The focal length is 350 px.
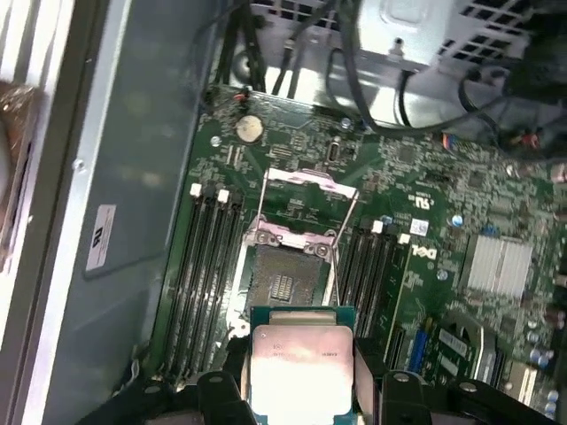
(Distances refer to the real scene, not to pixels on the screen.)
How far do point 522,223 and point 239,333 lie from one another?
239 mm

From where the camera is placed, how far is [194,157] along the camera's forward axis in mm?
273

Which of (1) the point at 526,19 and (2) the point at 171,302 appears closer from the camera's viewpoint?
(1) the point at 526,19

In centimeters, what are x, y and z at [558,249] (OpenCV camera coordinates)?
(22.1, 2.6, 27.8)

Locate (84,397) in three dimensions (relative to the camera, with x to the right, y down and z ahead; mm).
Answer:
(-108, 98, 187)

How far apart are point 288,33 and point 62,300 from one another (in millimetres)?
258

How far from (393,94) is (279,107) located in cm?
9.6

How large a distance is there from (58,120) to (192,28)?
13.1 centimetres

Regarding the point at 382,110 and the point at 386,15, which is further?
the point at 382,110

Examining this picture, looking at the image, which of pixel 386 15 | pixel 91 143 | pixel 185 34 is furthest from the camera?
pixel 185 34

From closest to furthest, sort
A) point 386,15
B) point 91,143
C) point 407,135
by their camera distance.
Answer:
point 91,143 → point 386,15 → point 407,135

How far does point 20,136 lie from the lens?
0.287 m

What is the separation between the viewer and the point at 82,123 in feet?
0.402

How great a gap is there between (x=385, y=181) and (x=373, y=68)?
0.095 m

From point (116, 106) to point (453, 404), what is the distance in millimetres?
166

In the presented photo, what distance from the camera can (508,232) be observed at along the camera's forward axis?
276mm

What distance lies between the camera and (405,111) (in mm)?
275

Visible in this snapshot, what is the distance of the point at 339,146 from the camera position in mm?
271

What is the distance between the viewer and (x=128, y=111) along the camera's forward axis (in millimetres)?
162

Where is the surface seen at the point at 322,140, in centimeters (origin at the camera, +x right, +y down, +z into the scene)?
(3.1, -6.0, 27.4)

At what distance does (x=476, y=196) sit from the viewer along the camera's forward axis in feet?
0.904

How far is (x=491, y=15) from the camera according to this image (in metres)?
0.219

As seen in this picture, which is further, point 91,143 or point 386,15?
point 386,15
